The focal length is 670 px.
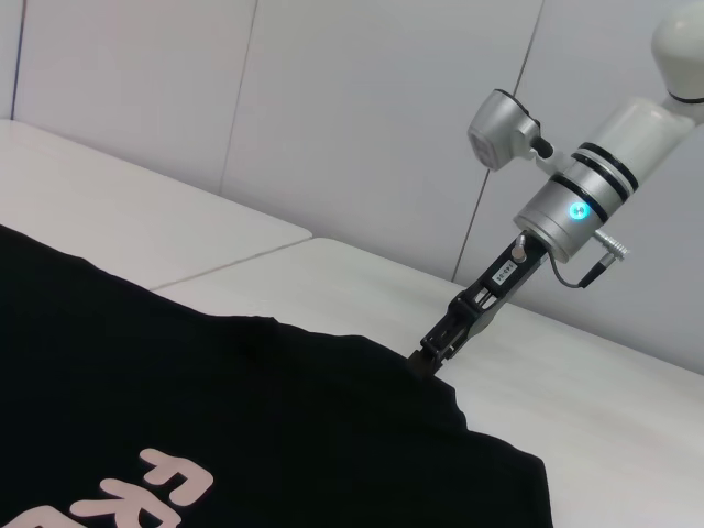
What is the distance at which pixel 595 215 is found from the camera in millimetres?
497

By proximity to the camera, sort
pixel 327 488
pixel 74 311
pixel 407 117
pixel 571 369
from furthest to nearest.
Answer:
pixel 407 117 > pixel 571 369 > pixel 74 311 > pixel 327 488

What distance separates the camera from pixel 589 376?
0.671m

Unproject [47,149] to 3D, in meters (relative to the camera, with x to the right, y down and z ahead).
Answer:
(-0.403, -0.161, 0.919)

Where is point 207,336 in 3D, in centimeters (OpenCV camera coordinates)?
(-10.7, 5.3, 52.2)

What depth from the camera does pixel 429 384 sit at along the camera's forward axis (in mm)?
538

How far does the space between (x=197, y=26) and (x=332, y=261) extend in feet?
1.224

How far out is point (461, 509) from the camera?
15.71 inches

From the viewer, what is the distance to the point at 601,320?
32.26 inches

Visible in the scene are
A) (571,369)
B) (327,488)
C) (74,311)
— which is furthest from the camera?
(571,369)

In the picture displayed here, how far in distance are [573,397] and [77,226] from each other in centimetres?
50.8

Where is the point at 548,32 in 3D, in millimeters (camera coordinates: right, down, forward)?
(232, -268, 770)

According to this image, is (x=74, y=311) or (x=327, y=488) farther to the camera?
(x=74, y=311)

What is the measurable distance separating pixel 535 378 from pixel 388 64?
16.85 inches

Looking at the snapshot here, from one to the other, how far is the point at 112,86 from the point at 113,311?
0.541 m

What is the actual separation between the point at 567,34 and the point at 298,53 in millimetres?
326

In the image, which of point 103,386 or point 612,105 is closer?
point 103,386

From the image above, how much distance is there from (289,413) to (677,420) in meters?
0.386

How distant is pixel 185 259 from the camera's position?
0.677m

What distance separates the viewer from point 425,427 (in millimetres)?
475

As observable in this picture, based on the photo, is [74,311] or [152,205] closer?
[74,311]

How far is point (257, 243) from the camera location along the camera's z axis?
30.93 inches

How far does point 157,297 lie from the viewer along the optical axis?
0.566 meters
